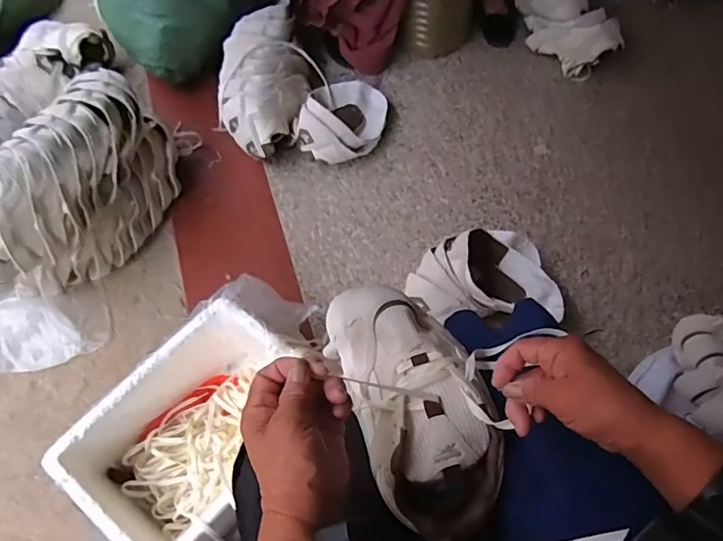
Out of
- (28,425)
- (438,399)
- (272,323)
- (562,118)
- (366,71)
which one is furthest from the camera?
(366,71)

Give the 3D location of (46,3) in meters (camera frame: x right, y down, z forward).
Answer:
(-0.836, -0.706, 1.576)

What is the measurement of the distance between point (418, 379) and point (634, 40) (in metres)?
1.308

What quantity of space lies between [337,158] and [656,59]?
911 millimetres

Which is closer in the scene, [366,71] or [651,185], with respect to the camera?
[651,185]

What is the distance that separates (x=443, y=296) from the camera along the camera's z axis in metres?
0.882

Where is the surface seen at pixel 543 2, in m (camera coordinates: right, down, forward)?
(0.468, -0.674, 1.322)

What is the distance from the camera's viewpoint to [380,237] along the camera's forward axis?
3.543ft

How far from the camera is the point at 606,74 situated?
51.15 inches

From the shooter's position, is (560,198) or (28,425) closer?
(28,425)

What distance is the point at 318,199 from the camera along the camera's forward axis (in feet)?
3.759

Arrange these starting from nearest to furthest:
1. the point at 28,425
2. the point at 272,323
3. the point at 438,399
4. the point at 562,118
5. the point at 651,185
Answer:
the point at 438,399 → the point at 272,323 → the point at 28,425 → the point at 651,185 → the point at 562,118

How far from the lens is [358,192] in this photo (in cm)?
115.0

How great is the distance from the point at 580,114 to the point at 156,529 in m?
1.249

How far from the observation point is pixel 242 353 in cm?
89.5

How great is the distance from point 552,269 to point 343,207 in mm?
464

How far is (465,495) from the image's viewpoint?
1.347 ft

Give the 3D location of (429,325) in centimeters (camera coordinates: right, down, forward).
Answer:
(7.0, 5.7, 50.4)

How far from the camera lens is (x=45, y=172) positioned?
3.070 feet

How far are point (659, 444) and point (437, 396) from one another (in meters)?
0.181

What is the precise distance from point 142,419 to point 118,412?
2.02 inches

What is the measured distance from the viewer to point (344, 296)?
1.713 feet

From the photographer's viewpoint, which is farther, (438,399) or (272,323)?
(272,323)
